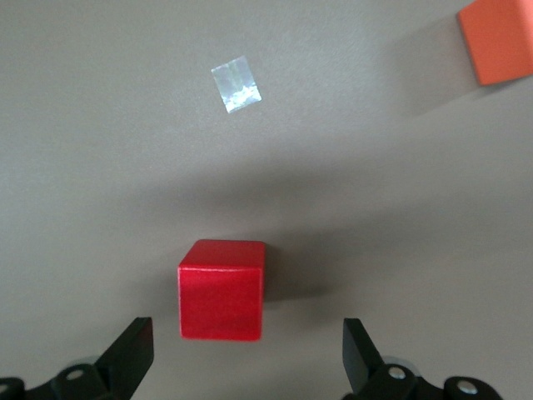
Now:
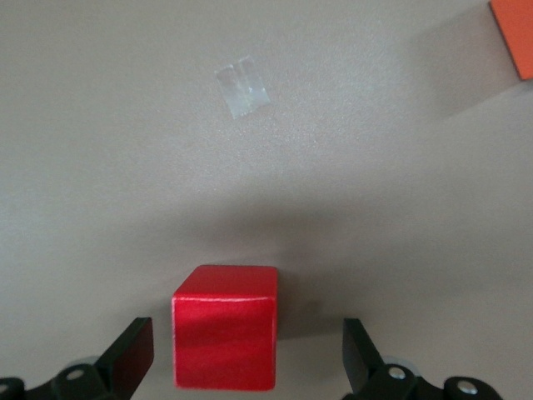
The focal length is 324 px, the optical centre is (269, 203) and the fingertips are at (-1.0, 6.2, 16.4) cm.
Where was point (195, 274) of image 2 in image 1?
[196, 248]
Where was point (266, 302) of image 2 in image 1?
[255, 272]
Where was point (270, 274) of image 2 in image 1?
[259, 248]
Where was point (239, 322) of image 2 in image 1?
[233, 288]
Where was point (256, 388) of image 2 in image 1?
[246, 339]
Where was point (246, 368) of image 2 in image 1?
[238, 324]
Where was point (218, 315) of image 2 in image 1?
[216, 282]
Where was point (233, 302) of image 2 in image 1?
[228, 272]
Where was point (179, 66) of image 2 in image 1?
[179, 63]
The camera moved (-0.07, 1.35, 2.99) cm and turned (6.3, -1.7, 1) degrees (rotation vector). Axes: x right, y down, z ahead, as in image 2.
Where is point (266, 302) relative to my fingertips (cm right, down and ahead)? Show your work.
In image 1: (255, 272)
Lens distortion: small
With the camera's turn undone = (255, 272) rotated by (-6.3, 1.7, -1) degrees = (266, 310)
Shift in y = 310 − 302 = 8 px, too small to triangulate
Estimated depth ≈ 14.7 cm
Right of the camera = (x − centre x) × depth / focal length = (266 − 269) × 14.7 / 324 = -0.1 cm
Down from the camera = (y − centre y) × depth / focal length = (302 − 203) × 14.7 / 324 = 4.5 cm
From the fingertips = (right, down, depth) − fingertips = (-0.1, 4.5, 14.7) − (-1.0, 6.2, 16.4) = (0.9, -1.7, -1.7) cm
Would closing now pinch that exact spot? no
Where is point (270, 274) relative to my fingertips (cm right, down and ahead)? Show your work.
In image 1: (259, 248)
Lens distortion: small
With the camera's turn undone = (259, 248) rotated by (-6.3, 1.7, -1) degrees = (270, 285)
Shift in y = 285 − 274 = 11 px
Pixels from centre = 285 − 203 = 82 px
Depth = (focal length × move down − pixels from centre × move ahead) / shift = (324 × 1.35 − 82 × 2.99) / 11 = (437.4 − 245.18) / 11 = 192.22 / 11 = 17.5 cm
Right of the camera = (x − centre x) × depth / focal length = (270 − 269) × 17.5 / 324 = 0.1 cm
Down from the camera = (y − centre y) × depth / focal length = (274 − 203) × 17.5 / 324 = 3.8 cm
From the fingertips = (right, down, depth) − fingertips = (0.1, 3.8, 17.5) − (-1.0, 6.2, 16.4) = (1.1, -2.4, 1.1) cm
Would closing now pinch that exact spot? no
